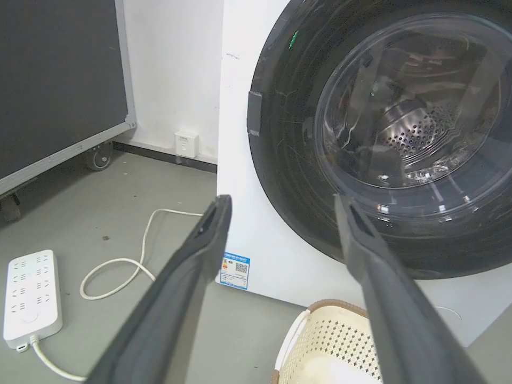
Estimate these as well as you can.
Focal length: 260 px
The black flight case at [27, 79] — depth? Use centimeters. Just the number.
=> 64.2
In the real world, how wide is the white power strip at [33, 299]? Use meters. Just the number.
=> 0.112
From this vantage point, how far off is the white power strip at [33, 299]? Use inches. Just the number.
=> 21.1
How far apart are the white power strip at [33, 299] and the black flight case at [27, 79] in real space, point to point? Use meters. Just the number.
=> 0.548
